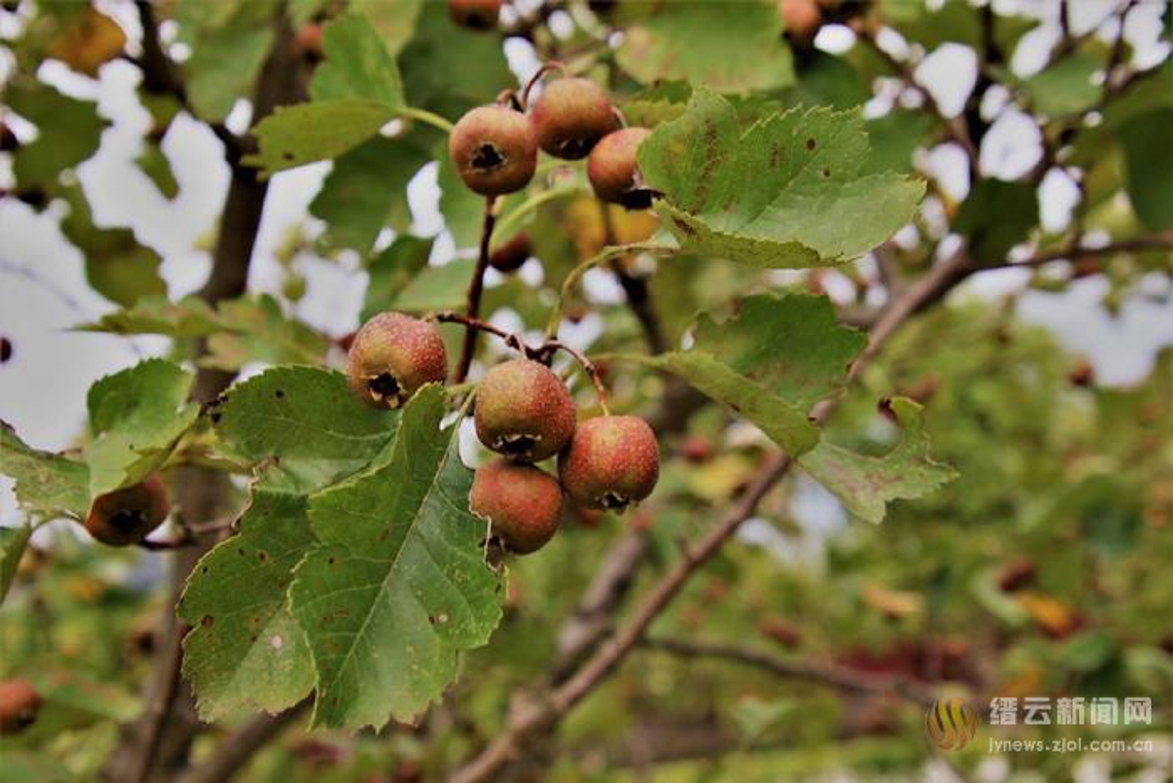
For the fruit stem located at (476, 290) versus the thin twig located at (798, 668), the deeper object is the thin twig.
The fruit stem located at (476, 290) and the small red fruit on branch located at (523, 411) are 4 centimeters apart.
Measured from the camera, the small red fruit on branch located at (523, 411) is 27 centimeters away.
